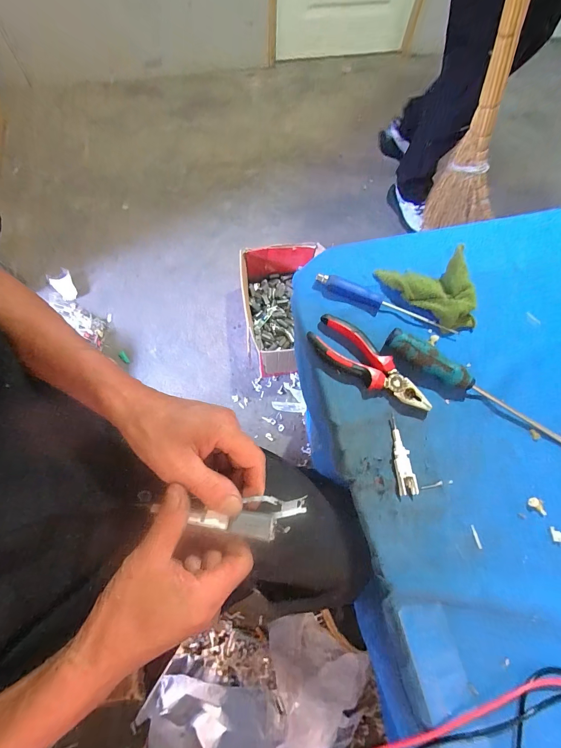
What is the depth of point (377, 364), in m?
0.372
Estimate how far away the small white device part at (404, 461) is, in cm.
34.8
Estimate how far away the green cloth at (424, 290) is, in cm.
42.3
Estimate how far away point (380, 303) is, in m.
0.413
